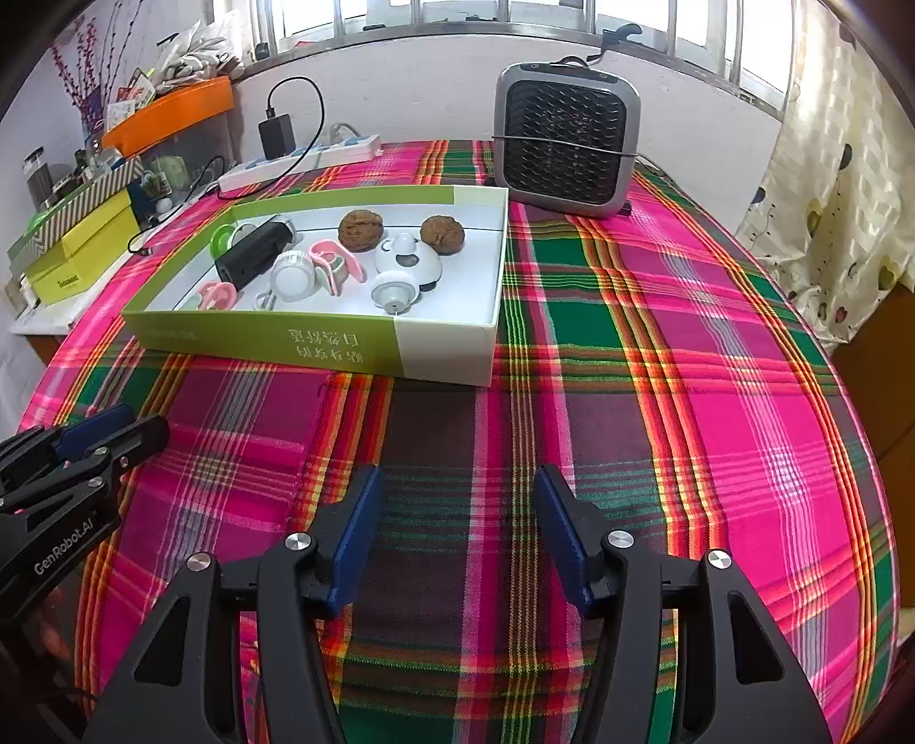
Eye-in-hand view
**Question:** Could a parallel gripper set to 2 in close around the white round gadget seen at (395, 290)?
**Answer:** Yes.

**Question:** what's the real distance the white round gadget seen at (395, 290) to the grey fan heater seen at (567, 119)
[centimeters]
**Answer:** 19.0 cm or so.

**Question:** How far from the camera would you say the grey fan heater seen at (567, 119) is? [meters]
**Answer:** It's roughly 0.200 m from the lens.

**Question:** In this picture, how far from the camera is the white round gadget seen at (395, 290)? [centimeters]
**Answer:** I'd say 17.9 cm.

